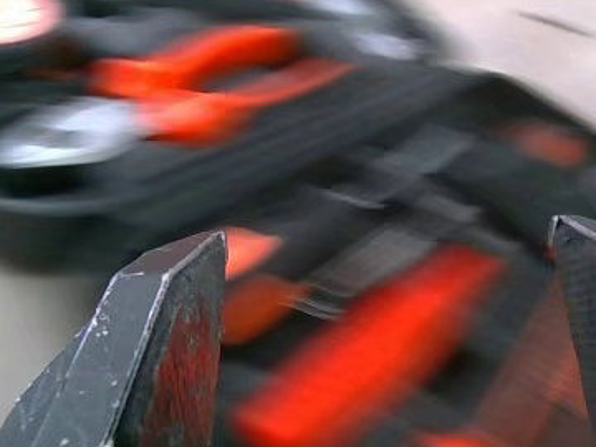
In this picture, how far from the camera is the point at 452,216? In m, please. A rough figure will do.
0.23
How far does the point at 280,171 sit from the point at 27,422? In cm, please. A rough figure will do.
16
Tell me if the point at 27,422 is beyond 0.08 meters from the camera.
Nope.
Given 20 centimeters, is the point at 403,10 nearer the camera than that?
Nope.
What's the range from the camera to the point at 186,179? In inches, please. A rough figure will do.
8
